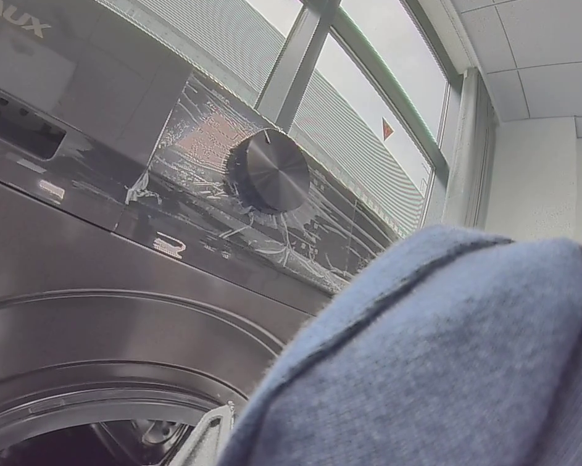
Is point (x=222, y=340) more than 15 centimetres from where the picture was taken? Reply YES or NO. YES
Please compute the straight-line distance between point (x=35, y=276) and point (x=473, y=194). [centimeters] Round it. 247 centimetres
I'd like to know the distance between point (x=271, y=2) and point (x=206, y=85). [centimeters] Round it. 132 centimetres
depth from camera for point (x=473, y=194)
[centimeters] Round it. 214 centimetres
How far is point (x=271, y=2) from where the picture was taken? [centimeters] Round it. 119 centimetres
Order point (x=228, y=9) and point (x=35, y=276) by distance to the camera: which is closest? point (x=35, y=276)
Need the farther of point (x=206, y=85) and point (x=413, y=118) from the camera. point (x=413, y=118)
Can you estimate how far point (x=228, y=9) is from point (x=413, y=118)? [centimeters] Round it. 129 centimetres
